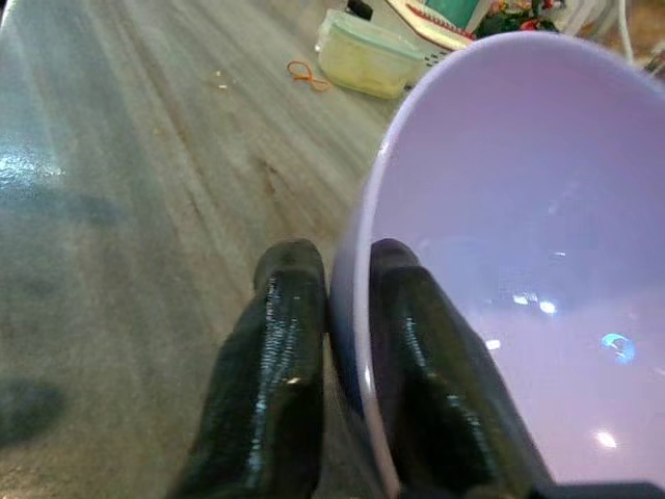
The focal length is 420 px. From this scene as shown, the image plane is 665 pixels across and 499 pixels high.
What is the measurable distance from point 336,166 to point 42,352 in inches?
5.88

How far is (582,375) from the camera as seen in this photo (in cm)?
14.1

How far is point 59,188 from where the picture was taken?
0.139 meters

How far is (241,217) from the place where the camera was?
0.525 feet

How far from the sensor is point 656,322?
140mm

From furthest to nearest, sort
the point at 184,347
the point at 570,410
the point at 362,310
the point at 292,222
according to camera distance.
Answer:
the point at 292,222
the point at 570,410
the point at 184,347
the point at 362,310

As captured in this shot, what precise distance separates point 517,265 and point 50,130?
179 millimetres

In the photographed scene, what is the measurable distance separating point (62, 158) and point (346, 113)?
6.62 inches

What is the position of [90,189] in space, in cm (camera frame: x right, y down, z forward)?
(-8.3, -1.8, 14.4)

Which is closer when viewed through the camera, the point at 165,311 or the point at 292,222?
the point at 165,311

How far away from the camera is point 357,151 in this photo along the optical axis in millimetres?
236

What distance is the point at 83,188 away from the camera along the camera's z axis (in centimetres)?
14.3

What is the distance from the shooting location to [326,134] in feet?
0.781

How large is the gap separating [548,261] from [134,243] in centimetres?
13.8

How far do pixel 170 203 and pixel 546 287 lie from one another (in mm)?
137

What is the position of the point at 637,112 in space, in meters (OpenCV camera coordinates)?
(0.091, -0.039, 0.125)

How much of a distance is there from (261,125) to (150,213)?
3.70 inches

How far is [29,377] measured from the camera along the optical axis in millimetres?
96

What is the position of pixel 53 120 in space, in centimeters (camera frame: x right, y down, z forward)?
(-11.0, -4.8, 16.4)

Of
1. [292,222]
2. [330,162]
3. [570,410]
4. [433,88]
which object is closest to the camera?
[433,88]

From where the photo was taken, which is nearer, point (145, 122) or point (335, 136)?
point (145, 122)

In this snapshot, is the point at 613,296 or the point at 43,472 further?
the point at 613,296

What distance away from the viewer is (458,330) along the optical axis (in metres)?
0.064
